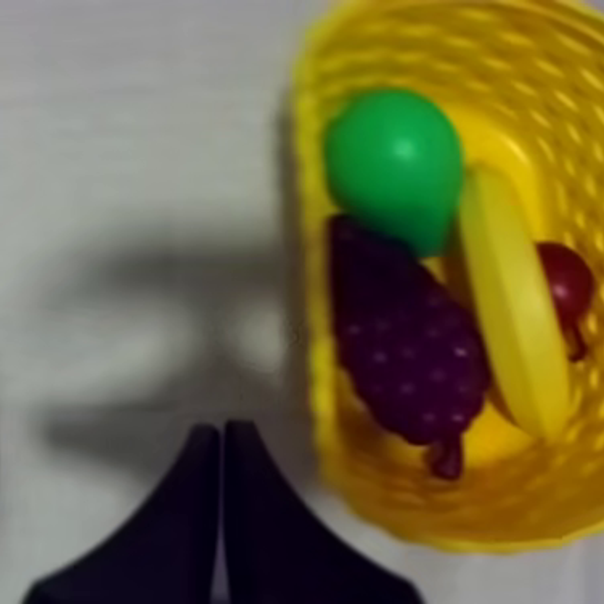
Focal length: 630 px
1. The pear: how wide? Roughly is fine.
7 centimeters
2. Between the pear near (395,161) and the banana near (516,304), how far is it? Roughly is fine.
8 centimeters
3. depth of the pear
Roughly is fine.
26 centimeters
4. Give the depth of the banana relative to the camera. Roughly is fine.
25 centimeters
